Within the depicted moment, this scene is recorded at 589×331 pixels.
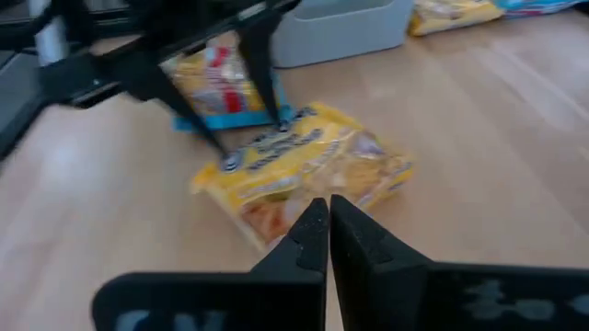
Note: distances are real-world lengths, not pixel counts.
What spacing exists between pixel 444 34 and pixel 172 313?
0.464 metres

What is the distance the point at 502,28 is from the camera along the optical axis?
0.400 m

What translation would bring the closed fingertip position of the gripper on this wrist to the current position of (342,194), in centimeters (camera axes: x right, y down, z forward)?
(2.2, 0.1, 9.3)

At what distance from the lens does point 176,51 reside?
191 millimetres

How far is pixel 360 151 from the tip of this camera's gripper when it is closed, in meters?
0.119

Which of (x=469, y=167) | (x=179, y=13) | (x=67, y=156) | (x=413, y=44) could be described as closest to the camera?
(x=179, y=13)

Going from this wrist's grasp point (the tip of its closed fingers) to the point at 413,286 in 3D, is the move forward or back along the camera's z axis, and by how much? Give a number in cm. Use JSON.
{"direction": "back", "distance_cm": 6.4}

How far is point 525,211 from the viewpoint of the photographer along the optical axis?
212 millimetres

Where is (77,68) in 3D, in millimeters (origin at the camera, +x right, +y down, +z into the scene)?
(-117, -53, 161)

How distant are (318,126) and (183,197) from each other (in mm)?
123

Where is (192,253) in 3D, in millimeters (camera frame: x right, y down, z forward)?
(-70, 61, 208)

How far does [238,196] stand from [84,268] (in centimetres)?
11.9

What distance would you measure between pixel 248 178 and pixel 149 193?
3.79 inches

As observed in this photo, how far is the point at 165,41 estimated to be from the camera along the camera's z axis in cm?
18.7

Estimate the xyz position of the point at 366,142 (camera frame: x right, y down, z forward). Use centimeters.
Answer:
(5.4, -1.8, 22.5)

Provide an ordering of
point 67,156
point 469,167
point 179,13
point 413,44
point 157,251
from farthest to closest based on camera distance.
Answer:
point 413,44
point 67,156
point 469,167
point 157,251
point 179,13

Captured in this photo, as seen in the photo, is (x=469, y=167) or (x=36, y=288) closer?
(x=36, y=288)

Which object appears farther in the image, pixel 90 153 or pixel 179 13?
pixel 90 153

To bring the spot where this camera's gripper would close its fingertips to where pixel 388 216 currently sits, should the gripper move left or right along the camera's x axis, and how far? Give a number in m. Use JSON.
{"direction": "right", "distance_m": 0.058}

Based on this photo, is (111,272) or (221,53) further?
(221,53)

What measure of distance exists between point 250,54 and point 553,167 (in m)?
0.250

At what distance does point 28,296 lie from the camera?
19.5 cm

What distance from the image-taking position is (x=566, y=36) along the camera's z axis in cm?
37.2

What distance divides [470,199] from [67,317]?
0.283 m

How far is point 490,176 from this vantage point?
0.235 meters

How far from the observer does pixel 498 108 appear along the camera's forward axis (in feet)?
0.954

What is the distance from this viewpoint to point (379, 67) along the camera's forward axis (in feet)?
1.162
